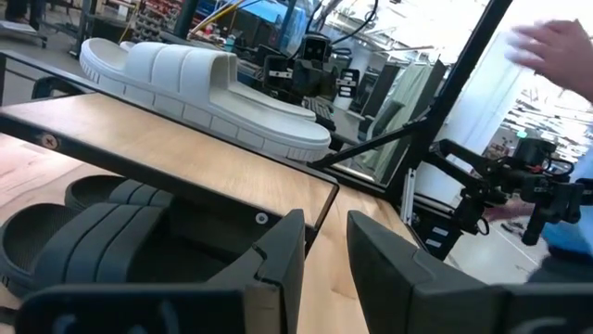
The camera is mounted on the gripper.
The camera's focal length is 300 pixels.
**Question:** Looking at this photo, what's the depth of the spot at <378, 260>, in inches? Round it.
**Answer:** 3

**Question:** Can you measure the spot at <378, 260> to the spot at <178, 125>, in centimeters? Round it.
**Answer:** 28

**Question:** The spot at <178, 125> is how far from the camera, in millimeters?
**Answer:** 308

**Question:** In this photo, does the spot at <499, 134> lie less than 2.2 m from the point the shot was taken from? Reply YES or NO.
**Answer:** NO

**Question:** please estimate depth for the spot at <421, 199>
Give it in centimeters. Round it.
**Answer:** 78

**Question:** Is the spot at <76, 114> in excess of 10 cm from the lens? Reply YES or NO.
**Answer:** YES

